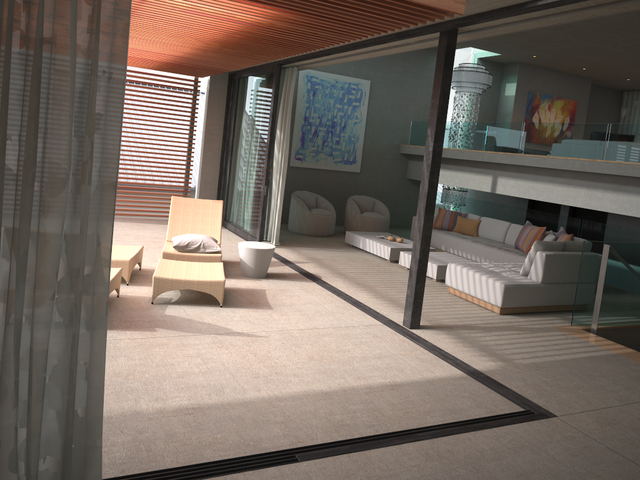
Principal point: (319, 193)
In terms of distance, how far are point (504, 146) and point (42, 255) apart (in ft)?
30.7

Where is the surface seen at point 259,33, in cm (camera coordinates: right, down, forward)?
(-62, -164, 566)

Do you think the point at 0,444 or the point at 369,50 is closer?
the point at 0,444

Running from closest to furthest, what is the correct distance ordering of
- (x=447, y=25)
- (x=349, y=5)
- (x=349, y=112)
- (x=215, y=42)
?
(x=349, y=5) → (x=447, y=25) → (x=215, y=42) → (x=349, y=112)

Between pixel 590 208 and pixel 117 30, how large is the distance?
27.2 feet

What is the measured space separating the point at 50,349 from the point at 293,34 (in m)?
3.97

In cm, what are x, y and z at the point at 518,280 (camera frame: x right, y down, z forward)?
(234, 103, 652)

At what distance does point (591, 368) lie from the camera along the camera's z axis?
4.93m

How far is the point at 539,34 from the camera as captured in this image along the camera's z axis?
10.6 metres

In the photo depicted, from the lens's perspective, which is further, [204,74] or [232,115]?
[232,115]

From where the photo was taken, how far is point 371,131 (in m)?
12.5

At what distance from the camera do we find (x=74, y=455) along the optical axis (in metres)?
2.38

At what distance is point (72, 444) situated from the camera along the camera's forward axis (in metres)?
2.27

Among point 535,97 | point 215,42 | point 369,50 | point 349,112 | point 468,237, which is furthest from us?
point 535,97

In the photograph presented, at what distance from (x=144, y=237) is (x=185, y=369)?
505 cm

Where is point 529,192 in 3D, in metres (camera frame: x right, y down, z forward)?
(3.70, -0.01, 9.77)

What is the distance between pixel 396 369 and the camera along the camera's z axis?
4.46 m

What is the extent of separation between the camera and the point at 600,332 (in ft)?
20.8

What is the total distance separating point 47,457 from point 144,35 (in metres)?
5.20

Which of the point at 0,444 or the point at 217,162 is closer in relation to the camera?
the point at 0,444

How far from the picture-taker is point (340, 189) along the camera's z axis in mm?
12280

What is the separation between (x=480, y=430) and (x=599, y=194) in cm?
618

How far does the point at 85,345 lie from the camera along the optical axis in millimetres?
2336
